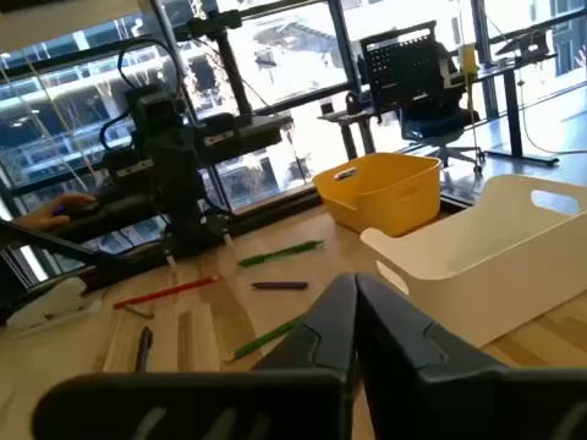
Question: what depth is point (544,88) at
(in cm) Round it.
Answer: 422

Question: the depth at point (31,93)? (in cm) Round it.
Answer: 322

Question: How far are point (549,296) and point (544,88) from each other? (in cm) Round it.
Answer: 492

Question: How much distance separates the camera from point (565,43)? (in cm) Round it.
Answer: 416

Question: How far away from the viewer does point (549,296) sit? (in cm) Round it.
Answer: 33

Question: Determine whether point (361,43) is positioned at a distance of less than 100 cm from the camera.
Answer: No.

